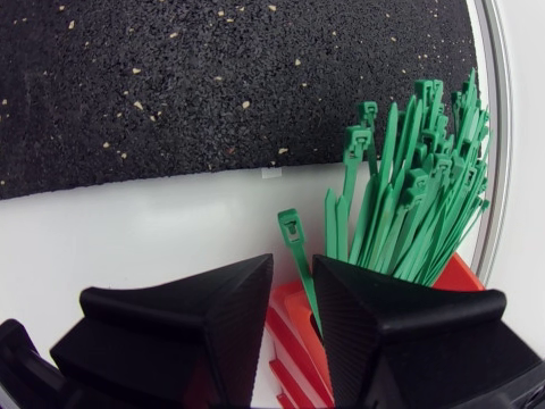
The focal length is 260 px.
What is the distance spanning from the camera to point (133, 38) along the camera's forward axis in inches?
4.35

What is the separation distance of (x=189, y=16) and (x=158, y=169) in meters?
0.094

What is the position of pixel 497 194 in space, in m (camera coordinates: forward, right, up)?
(0.311, 0.376, 0.011)

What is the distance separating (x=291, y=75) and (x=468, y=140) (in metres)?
0.116

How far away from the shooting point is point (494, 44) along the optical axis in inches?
9.68

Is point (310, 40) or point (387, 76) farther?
point (387, 76)

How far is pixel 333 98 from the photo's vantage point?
168mm

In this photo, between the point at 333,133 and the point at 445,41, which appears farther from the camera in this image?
the point at 445,41

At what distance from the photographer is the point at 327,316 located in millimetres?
83

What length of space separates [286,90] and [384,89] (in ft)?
0.296

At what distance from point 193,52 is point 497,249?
545 millimetres

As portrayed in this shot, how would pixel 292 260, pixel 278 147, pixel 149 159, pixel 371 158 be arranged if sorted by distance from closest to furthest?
pixel 371 158, pixel 149 159, pixel 278 147, pixel 292 260

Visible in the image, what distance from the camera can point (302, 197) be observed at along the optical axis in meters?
0.189

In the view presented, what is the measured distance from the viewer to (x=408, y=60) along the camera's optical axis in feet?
0.612

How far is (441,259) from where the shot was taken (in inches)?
6.22

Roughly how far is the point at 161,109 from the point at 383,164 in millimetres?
118

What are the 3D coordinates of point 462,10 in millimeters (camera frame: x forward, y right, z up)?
(208, 261, 272)

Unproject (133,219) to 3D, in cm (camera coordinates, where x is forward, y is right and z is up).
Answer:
(14.6, -8.8, -1.0)

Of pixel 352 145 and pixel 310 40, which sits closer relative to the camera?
pixel 352 145

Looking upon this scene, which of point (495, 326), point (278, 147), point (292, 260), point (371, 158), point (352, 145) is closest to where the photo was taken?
point (495, 326)

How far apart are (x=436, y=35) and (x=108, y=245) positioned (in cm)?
35.9

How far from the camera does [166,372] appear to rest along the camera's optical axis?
33mm

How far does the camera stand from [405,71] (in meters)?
0.188
